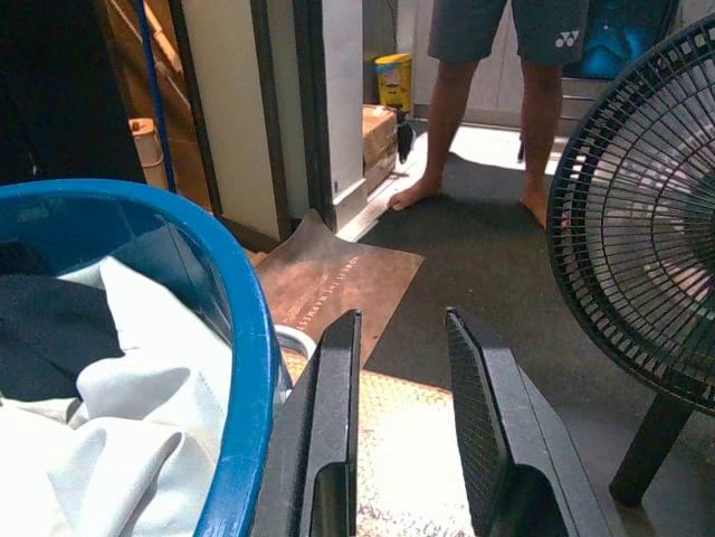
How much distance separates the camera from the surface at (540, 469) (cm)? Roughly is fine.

7cm.

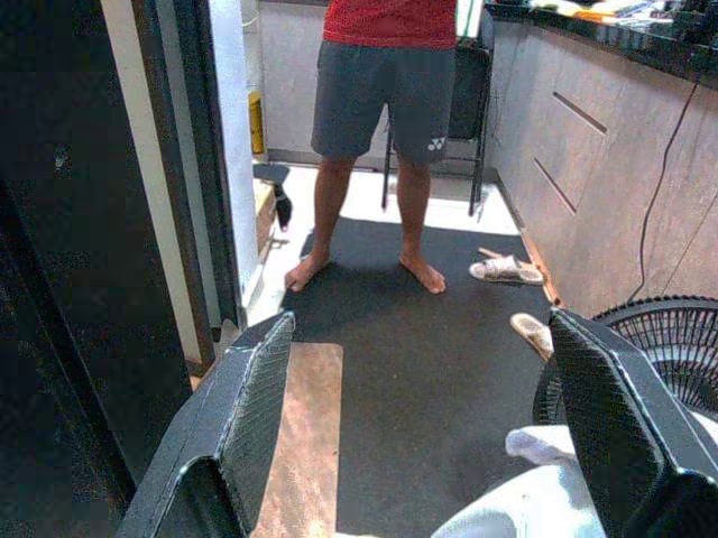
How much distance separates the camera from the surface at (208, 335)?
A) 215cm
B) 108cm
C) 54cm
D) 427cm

B) 108cm

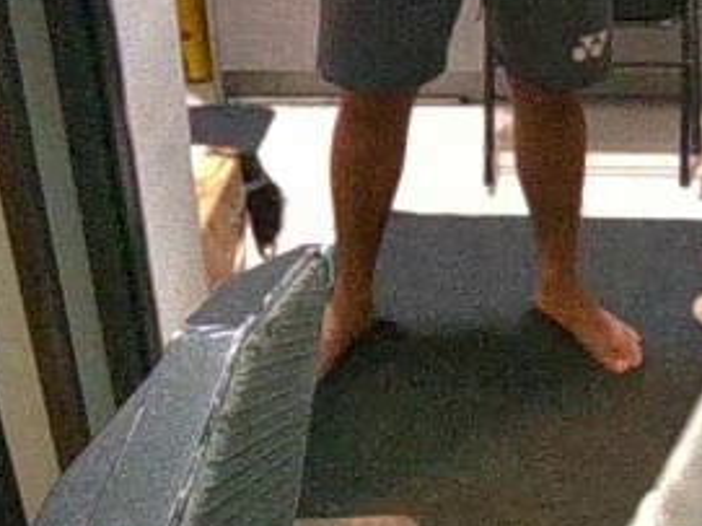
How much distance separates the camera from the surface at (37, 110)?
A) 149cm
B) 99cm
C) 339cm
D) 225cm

B) 99cm

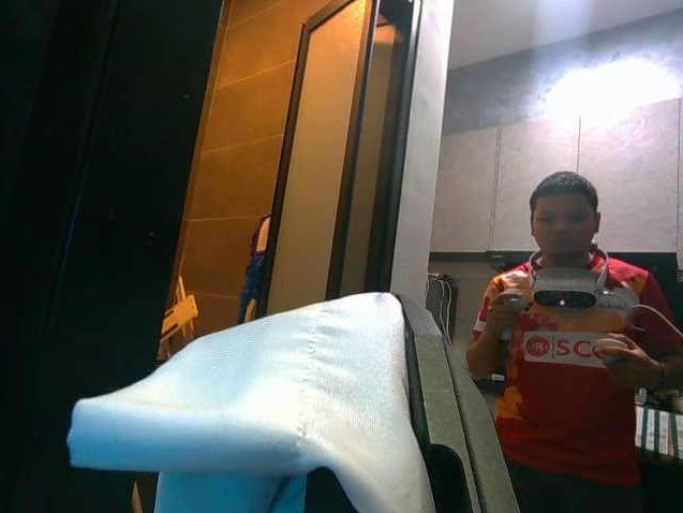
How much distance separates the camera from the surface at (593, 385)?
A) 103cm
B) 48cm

A) 103cm

